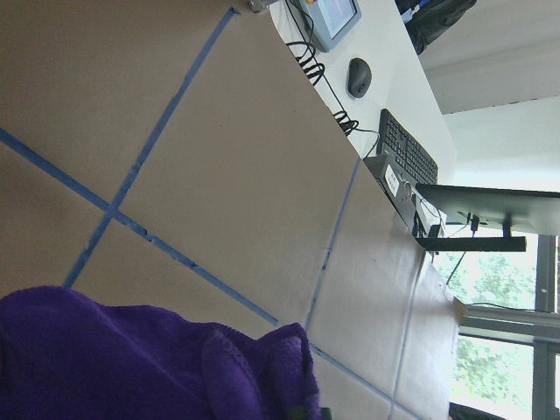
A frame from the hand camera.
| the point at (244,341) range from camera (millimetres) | 208 |
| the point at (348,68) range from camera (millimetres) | 1039 |
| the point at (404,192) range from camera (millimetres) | 1148 |
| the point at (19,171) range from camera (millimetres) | 374 |
